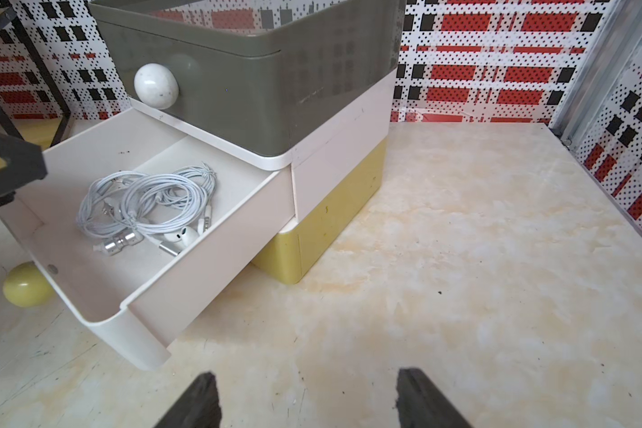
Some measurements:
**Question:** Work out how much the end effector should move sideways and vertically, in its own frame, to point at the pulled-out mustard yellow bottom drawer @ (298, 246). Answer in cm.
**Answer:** 0.9 centimeters to the left and 5.5 centimeters down.

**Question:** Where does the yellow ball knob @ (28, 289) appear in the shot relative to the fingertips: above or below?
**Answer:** Above.

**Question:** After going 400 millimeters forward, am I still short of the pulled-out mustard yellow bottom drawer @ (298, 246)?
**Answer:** No.

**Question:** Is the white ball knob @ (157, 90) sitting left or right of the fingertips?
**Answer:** Left.

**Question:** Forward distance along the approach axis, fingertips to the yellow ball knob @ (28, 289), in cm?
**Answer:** About 9.5 centimeters.

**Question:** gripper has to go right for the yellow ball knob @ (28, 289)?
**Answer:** No.

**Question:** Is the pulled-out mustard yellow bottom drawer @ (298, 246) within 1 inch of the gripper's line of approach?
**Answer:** No.

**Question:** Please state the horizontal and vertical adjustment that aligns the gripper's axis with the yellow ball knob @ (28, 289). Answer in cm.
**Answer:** 18.4 centimeters to the left and 3.8 centimeters down.

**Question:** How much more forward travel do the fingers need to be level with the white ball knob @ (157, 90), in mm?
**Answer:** About 165 millimeters.

